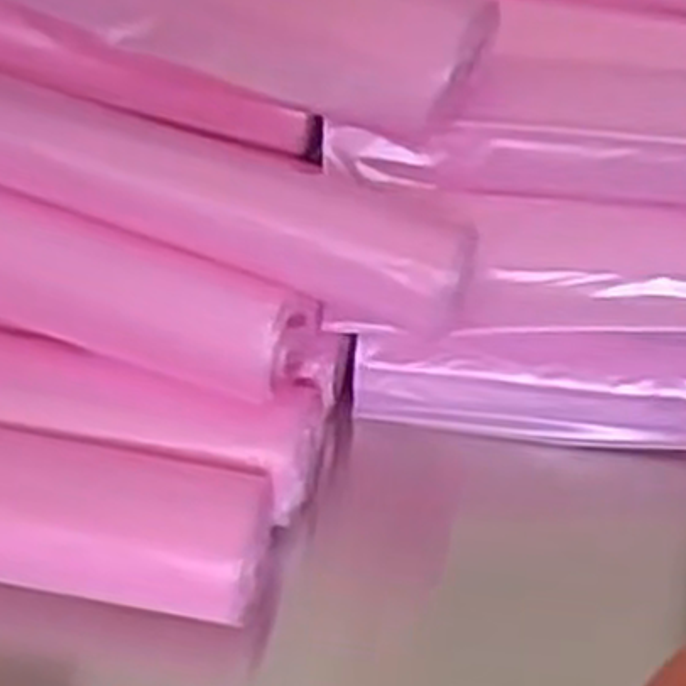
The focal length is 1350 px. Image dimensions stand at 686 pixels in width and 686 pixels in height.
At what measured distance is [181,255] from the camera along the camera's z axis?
0.287 meters

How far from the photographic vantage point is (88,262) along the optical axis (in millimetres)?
293

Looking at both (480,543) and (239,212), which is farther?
(480,543)

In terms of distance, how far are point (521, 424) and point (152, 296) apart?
9.1 cm

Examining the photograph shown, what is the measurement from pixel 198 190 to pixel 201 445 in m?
0.055

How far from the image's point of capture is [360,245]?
274 mm

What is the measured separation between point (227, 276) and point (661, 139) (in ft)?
0.328

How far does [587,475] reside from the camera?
31.8cm

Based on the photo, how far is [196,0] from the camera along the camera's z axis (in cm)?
30.7

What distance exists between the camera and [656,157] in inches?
11.69

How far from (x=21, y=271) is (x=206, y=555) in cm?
7.5

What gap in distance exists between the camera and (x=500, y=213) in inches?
12.13

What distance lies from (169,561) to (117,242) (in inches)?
2.68

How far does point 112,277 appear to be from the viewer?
0.292 m

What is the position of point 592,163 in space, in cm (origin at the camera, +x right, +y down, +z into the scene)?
(5.6, -4.1, 30.0)

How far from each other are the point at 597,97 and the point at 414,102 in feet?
0.144

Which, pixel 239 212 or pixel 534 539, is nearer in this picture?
pixel 239 212

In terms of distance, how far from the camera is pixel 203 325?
0.288 metres

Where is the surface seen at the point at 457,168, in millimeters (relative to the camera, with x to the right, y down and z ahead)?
(26, -40, 306)

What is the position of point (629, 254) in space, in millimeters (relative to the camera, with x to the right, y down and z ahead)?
(66, -21, 306)
